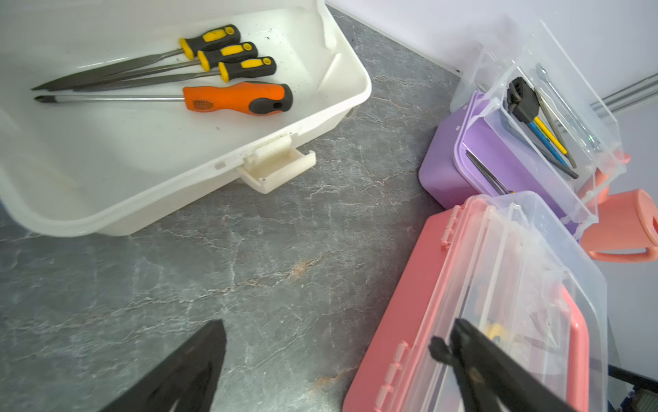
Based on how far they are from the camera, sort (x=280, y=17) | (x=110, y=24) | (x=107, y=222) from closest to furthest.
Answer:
(x=107, y=222) → (x=110, y=24) → (x=280, y=17)

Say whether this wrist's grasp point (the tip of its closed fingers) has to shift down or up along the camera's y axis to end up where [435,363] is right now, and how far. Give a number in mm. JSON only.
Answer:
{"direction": "down", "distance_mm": 58}

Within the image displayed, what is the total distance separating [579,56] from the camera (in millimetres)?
472

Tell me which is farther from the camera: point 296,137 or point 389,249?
point 389,249

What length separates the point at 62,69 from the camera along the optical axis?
0.191m

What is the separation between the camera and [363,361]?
0.233 m

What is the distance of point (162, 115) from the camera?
21.5cm

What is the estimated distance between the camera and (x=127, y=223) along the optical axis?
0.159 meters

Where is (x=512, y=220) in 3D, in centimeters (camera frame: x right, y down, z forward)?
(17.5, 1.6, 22.3)

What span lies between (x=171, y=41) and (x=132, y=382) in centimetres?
27.8

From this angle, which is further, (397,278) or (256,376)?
(397,278)

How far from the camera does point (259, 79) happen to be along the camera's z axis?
266 millimetres

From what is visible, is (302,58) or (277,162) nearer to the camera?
(277,162)

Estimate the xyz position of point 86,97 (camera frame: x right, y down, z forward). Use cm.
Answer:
(-20.5, -8.2, 19.2)

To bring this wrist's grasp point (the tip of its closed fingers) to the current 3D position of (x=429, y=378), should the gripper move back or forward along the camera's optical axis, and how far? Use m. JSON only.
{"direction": "forward", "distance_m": 0.067}

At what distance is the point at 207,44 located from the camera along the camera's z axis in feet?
0.767

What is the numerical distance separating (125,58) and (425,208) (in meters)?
0.373

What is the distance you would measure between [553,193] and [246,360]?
452mm

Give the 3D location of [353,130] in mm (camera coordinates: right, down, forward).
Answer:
(31, -90, 311)

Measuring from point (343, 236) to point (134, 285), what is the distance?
0.189m

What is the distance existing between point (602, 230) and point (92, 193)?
2.371 ft

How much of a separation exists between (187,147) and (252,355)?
186 mm

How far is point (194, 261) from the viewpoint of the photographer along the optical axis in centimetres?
19.8

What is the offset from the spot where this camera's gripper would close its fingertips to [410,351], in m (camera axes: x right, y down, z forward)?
(0.064, 0.061, 0.090)

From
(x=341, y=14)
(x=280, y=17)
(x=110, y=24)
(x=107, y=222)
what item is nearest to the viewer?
(x=107, y=222)

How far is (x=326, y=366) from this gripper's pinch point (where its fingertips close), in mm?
161

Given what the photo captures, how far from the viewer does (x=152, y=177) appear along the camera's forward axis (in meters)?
0.199
